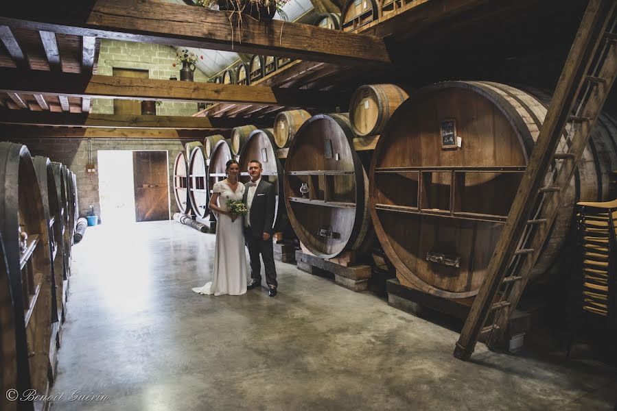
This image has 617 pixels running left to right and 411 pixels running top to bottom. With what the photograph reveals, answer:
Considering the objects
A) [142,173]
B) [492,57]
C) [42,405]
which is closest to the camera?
[42,405]

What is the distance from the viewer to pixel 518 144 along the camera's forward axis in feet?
9.68

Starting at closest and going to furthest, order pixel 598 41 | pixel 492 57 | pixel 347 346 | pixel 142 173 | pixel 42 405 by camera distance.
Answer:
pixel 42 405 < pixel 598 41 < pixel 347 346 < pixel 492 57 < pixel 142 173

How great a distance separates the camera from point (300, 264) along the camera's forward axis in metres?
5.61

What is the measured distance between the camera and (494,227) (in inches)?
126

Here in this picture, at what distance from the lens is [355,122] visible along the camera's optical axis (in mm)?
4297

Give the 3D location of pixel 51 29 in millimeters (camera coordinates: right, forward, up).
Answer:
(-1867, 3037, 1277)

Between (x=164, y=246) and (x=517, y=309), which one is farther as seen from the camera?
(x=164, y=246)

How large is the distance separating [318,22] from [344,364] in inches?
161

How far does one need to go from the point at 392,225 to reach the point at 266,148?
2821 millimetres

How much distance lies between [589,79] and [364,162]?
2273 millimetres

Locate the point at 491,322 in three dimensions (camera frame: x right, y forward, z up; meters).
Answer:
(1.36, 3.12, -0.88)

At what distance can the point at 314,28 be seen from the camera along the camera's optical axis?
12.4 feet

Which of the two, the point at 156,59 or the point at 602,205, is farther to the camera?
the point at 156,59

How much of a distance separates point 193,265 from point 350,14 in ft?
12.8

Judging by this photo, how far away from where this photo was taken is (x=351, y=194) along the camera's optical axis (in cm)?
470

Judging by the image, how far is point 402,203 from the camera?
13.3 feet

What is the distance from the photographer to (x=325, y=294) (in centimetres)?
450

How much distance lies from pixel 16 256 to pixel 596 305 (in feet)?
10.5

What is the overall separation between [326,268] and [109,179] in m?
14.3

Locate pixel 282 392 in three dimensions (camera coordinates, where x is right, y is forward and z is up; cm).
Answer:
(-16, 253, -113)

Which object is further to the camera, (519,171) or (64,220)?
(64,220)

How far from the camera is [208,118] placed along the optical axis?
9.26m
